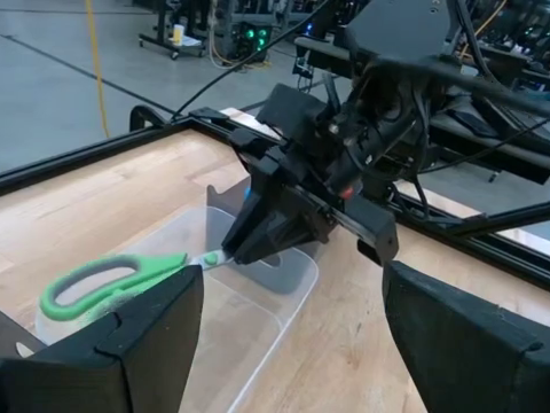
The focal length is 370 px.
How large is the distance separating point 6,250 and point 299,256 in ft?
0.99

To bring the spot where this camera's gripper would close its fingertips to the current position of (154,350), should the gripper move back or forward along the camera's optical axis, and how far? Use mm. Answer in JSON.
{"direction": "back", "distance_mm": 41}

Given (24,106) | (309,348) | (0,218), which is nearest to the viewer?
(309,348)

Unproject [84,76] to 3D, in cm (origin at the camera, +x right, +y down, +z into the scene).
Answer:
(-175.7, -119.7, 331.9)

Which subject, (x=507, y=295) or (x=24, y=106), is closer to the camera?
(x=507, y=295)

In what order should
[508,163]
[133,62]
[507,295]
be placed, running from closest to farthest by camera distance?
[507,295] → [508,163] → [133,62]

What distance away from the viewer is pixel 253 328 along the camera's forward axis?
1.195 feet

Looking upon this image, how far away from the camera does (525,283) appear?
21.38 inches

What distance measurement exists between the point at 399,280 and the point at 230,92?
378.2 centimetres

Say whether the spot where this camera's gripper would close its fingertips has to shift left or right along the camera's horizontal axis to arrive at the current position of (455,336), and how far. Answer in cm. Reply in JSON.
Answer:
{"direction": "right", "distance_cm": 3.1}

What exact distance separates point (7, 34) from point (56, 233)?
179.58 inches

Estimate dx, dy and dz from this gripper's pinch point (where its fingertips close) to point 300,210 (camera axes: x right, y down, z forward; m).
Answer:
(0.015, -0.017, 0.185)

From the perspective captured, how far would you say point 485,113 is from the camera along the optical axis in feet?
3.25

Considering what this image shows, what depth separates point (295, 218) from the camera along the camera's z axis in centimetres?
30.2

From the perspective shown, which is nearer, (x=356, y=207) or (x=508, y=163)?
(x=356, y=207)

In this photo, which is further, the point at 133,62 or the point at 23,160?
the point at 133,62

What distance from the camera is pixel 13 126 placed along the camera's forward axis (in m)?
2.29

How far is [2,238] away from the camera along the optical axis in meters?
0.38

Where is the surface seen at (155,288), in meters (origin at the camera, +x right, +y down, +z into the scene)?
(-0.028, 0.019, 0.086)

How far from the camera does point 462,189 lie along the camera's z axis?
8.919 ft

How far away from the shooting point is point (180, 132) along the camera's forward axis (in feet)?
2.28

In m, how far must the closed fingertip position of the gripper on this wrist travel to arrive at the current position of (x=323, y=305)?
0.32

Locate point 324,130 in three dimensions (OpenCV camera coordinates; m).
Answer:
(0.035, -0.054, 0.268)

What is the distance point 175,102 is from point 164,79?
606mm

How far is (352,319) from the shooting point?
40.8cm

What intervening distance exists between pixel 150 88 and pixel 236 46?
182.3cm

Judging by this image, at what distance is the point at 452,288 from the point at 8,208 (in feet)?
1.59
